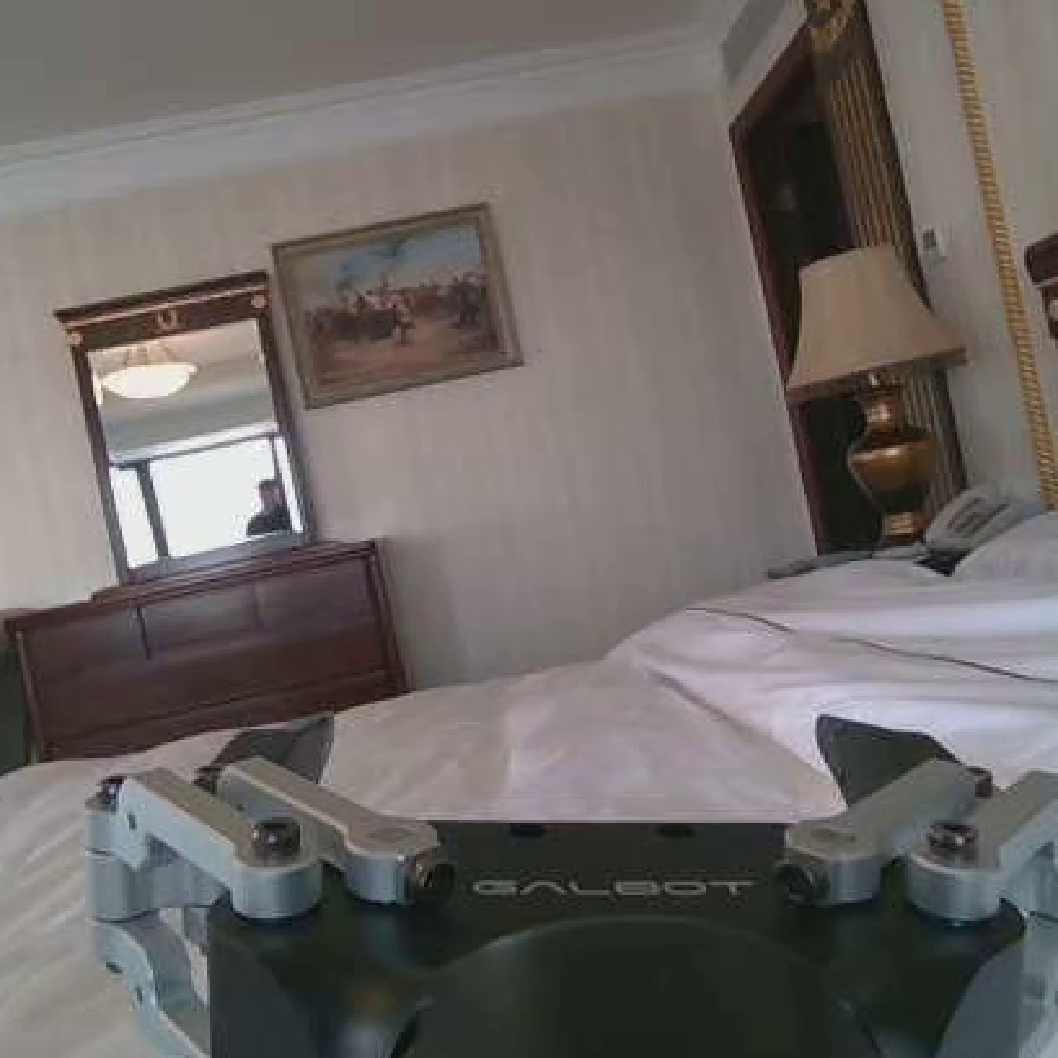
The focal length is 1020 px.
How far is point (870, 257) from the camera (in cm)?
240.2
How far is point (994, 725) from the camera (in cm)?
64.8
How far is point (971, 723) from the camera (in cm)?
67.2
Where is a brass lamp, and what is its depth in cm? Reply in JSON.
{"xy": [870, 332], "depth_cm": 234.7}
